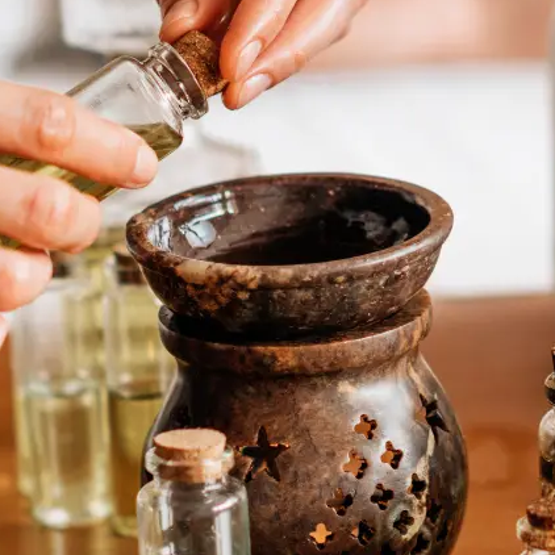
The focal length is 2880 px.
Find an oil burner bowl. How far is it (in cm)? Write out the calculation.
Location: (289, 249)
Edge pixels: (138, 259), (447, 237)
Span in the image = sqrt((447 - 138)**2 + (259 - 237)**2) = 310 px
Real span ~ 8.4 cm
Depth = focal length * real span / span in the image = 2880 * 8.4 / 310 = 78.0 cm
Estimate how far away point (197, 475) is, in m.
0.732
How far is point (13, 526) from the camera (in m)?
0.879
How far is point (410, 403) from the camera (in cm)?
77.3
